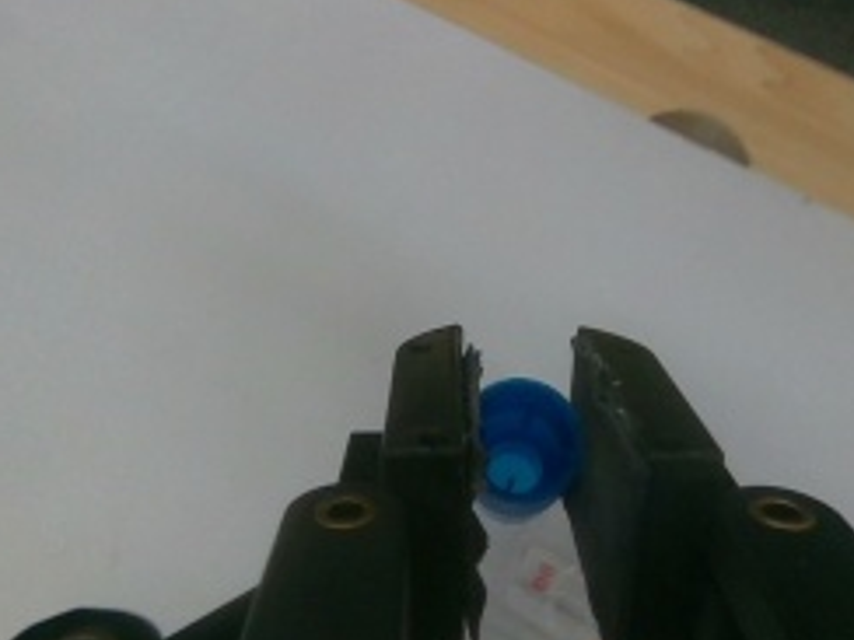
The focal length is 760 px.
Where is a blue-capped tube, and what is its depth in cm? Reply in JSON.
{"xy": [526, 449], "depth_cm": 8.9}
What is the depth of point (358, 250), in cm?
27.3
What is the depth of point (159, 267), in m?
0.266
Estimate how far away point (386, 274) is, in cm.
26.9
